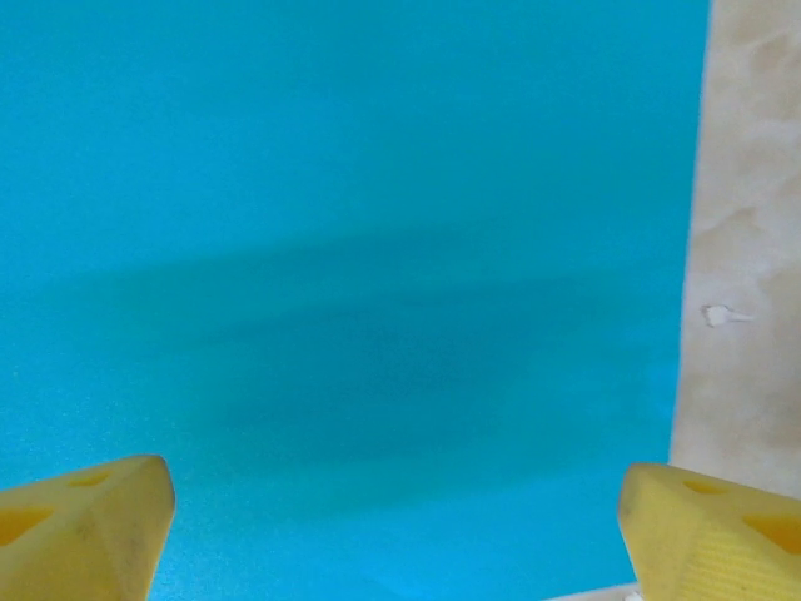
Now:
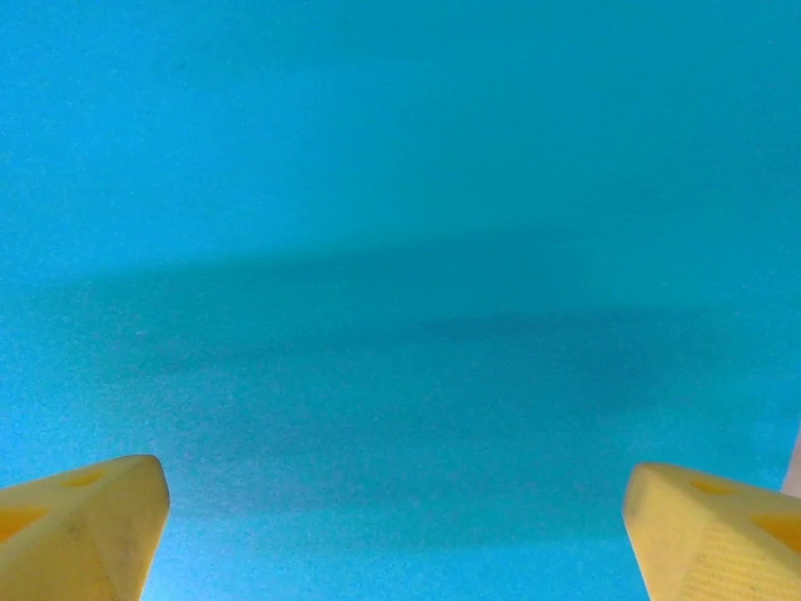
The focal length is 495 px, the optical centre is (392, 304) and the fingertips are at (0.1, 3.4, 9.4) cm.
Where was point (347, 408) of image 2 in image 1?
[329, 372]
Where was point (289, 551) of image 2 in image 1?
[283, 511]
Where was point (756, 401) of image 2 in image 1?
[642, 347]
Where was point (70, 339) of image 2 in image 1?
[99, 325]
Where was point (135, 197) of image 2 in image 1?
[152, 202]
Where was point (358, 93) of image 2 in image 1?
[331, 116]
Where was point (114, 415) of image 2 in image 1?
[132, 392]
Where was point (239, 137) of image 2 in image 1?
[236, 152]
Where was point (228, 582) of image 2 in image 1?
[230, 548]
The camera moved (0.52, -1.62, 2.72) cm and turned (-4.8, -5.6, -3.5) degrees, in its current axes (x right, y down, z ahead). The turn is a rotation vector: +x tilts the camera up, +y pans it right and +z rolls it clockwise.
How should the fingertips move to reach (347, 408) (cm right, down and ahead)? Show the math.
Match in image 1: (329, 372)
Lens distortion: small
Without the rotation = (329, 372) rotated by (4.8, 5.6, 3.5) degrees = (375, 327)
Disparity in y = 327 − 408 = -81 px
Pixels from centre = 327 − 304 = 23 px
Depth = (focal length × move down − pixels from centre × move ahead) ÷ disparity = (495 × (-1.62) − 23 × 2.72) ÷ (-81) = (-801.9 − 62.56) ÷ (-81) = -864.46 ÷ (-81) = 10.7 cm
Right of the camera = (x − centre x) × depth ÷ focal length = (347 − 392) × 10.7 ÷ 495 = -1.0 cm
Down from the camera = (y − centre y) × depth ÷ focal length = (408 − 304) × 10.7 ÷ 495 = 2.2 cm
From the fingertips = (right, down, depth) − fingertips = (-1.0, 2.2, 10.7) − (0.1, 3.4, 9.4) = (-1.1, -1.2, 1.3) cm
Between the fingers? no
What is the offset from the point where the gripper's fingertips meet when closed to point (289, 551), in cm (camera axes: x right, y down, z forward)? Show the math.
Match in image 1: (283, 511)
Lens distortion: small
Without the rotation = (283, 511) rotated by (4.8, 5.6, 3.5) degrees = (325, 456)
Disparity in y = 456 − 551 = -95 px
Pixels from centre = 456 − 304 = 152 px
Depth = (focal length × move down − pixels from centre × move ahead) ÷ disparity = (495 × (-1.62) − 152 × 2.72) ÷ (-95) = (-801.9 − 413.44) ÷ (-95) = -1215.34 ÷ (-95) = 12.8 cm
Right of the camera = (x − centre x) × depth ÷ focal length = (289 − 392) × 12.8 ÷ 495 = -2.7 cm
Down from the camera = (y − centre y) × depth ÷ focal length = (551 − 304) × 12.8 ÷ 495 = 6.4 cm
From the fingertips = (right, down, depth) − fingertips = (-2.7, 6.4, 12.8) − (0.1, 3.4, 9.4) = (-2.8, 3.0, 3.4) cm
Between the fingers? no
